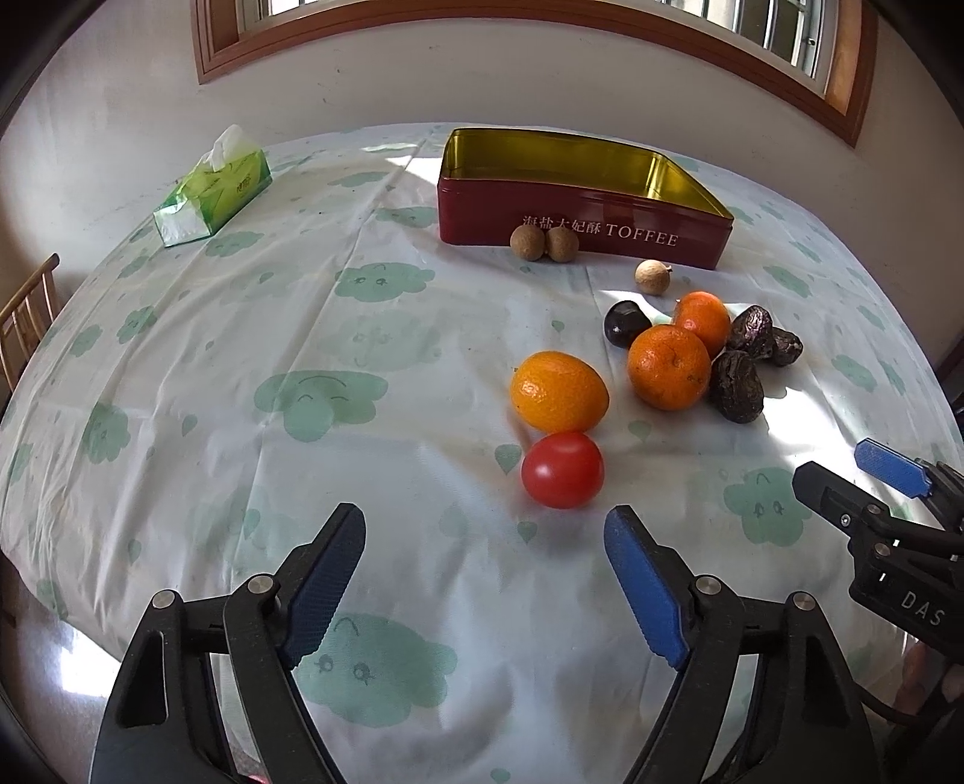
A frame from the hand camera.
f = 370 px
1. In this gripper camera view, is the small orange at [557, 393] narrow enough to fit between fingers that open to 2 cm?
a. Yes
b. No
b.
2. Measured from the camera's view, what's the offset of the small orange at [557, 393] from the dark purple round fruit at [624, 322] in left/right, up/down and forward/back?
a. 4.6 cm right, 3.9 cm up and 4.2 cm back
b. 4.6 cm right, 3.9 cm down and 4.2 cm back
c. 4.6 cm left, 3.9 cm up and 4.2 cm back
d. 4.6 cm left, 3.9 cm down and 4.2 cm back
d.
